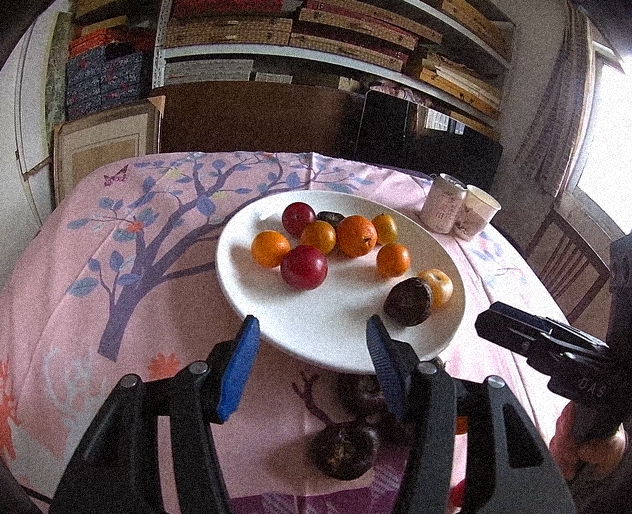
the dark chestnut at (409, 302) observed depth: 198 millimeters
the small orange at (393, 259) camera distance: 238 millimeters
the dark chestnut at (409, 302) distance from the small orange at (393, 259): 54 millimeters
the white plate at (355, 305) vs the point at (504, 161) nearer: The white plate at (355, 305)
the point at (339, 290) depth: 234 millimeters
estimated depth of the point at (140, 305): 178 millimeters
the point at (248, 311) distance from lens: 169 millimeters
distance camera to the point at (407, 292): 202 millimeters
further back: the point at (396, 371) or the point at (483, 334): The point at (483, 334)
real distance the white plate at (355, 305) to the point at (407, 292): 49 millimeters
